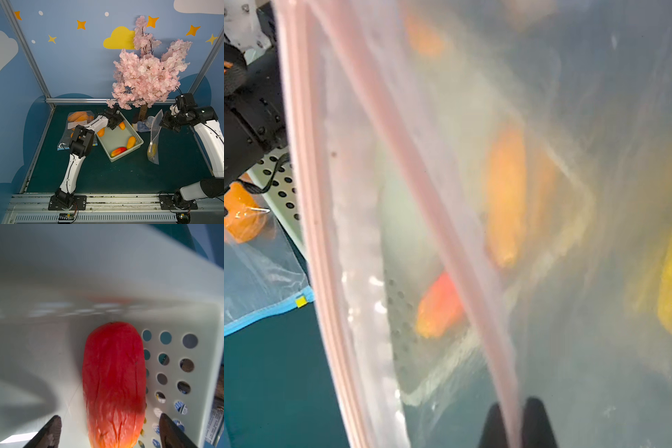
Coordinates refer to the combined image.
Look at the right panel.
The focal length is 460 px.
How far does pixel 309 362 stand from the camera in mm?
648

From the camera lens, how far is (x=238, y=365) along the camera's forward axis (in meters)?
0.750

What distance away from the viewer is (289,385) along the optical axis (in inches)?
26.87

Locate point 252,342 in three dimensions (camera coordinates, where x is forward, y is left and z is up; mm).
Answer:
(716, 269, -150)

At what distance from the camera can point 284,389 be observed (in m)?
0.693

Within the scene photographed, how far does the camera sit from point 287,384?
2.256 feet

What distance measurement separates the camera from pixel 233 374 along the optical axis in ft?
2.509

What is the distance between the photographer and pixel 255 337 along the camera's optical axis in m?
0.710

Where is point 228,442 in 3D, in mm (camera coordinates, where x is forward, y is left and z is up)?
(842, 346, -322)

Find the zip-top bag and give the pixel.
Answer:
(595, 71)

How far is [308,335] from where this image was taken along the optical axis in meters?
0.636
